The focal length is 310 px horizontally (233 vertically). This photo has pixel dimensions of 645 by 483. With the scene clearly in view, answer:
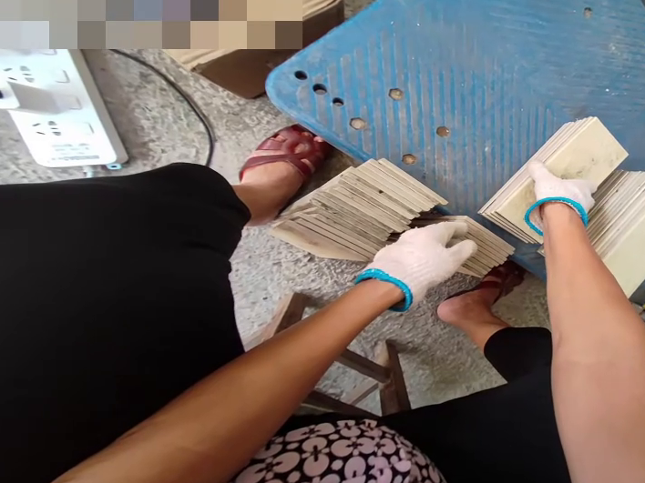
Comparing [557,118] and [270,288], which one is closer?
[557,118]

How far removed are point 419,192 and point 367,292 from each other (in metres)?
0.17

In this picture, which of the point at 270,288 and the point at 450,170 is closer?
the point at 450,170

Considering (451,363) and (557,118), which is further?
(451,363)

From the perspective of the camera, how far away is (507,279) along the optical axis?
2.019 feet

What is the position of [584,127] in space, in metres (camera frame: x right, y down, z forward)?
(0.342, -0.207, 0.311)

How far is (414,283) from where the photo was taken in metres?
0.28

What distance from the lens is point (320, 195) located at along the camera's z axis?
386mm

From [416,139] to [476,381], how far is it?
81.0 cm

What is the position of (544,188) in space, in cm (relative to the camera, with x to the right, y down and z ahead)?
(24.1, -7.4, 29.2)

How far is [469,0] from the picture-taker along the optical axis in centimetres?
30.7

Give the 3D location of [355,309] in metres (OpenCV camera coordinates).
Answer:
(0.026, 0.071, 0.275)

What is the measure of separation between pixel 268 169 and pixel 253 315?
0.35 meters

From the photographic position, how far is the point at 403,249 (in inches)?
12.27

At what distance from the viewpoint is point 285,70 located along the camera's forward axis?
1.202 feet

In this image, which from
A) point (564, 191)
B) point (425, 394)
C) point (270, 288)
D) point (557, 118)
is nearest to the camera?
point (564, 191)

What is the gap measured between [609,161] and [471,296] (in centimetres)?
45.4

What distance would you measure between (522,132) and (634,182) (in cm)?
22.1

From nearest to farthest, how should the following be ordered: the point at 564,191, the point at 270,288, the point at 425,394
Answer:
the point at 564,191 < the point at 270,288 < the point at 425,394

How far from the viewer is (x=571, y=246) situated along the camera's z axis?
23.5 cm

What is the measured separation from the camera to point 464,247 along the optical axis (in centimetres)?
31.5

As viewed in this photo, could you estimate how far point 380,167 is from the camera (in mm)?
360

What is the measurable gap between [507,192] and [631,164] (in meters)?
0.30
